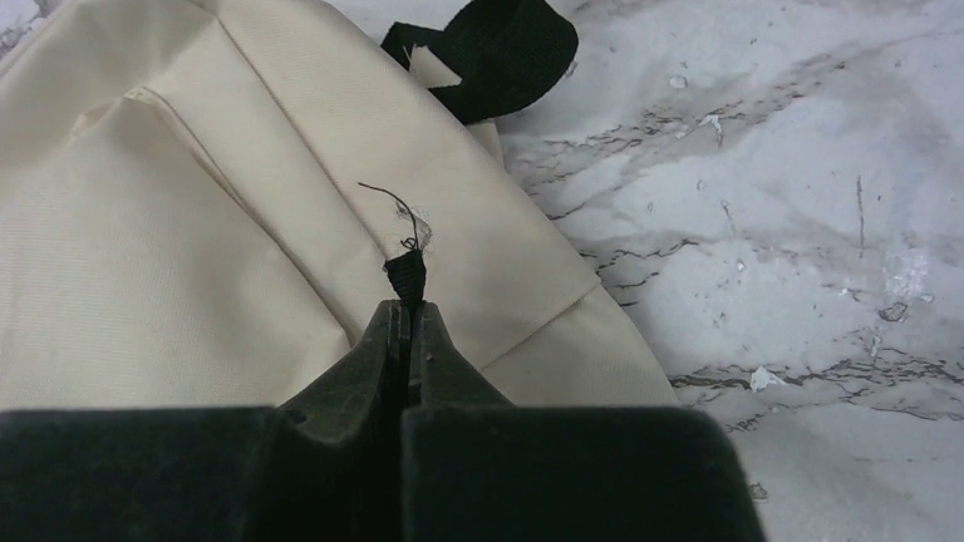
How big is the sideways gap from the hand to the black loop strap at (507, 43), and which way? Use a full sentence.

The left-right offset of the black loop strap at (507, 43) with respect to the end effector is 29 mm to the right.

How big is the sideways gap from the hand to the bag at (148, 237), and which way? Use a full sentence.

The left-right offset of the bag at (148, 237) with respect to the end effector is 89 mm to the left.

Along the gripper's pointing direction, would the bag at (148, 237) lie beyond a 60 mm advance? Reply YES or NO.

NO

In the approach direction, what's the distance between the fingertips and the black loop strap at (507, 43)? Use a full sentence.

The axial distance from the jaws to the black loop strap at (507, 43) is 82 mm.

